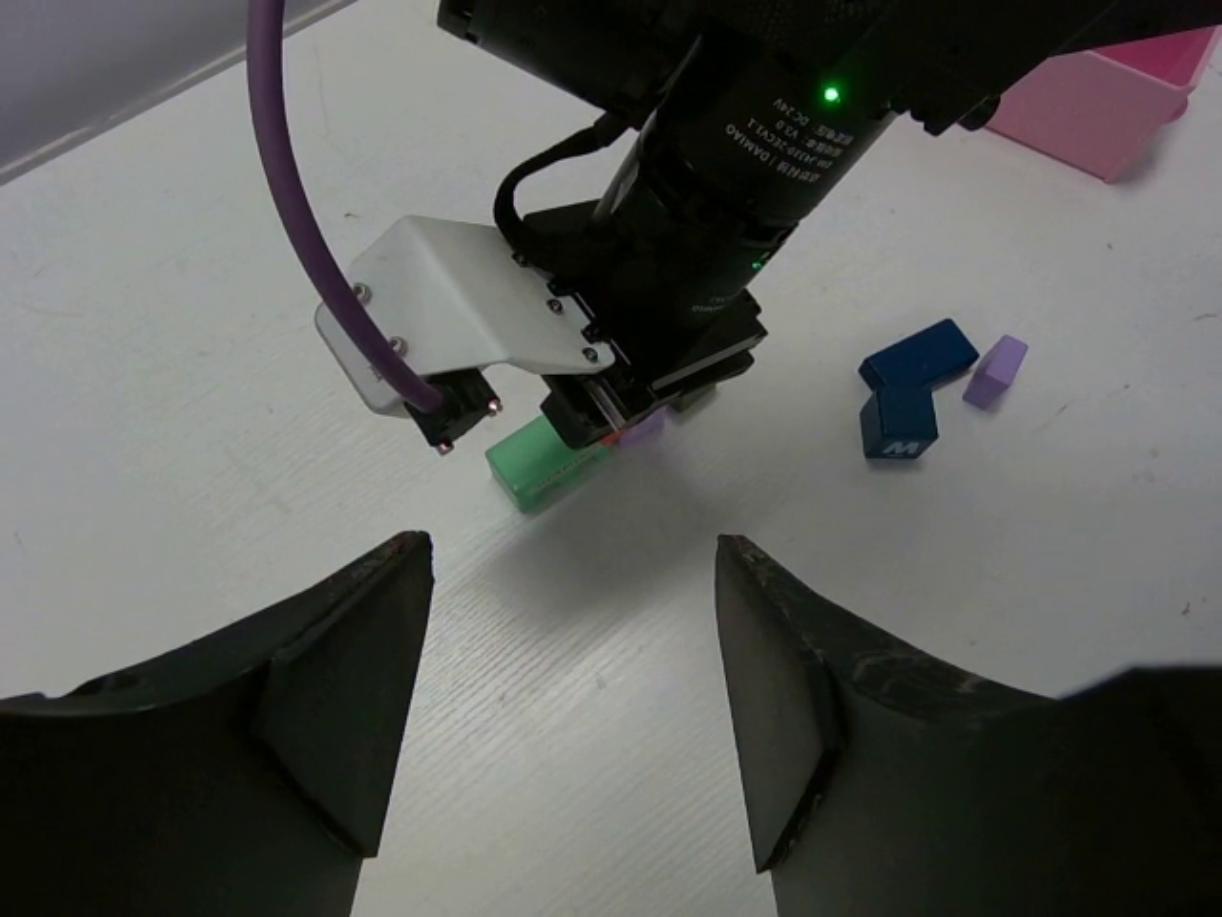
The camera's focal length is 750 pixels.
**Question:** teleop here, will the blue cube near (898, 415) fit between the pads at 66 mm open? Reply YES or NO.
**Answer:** YES.

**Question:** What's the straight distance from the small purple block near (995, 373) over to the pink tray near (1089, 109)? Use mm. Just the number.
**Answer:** 196

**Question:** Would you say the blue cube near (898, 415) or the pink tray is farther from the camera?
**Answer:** pink tray

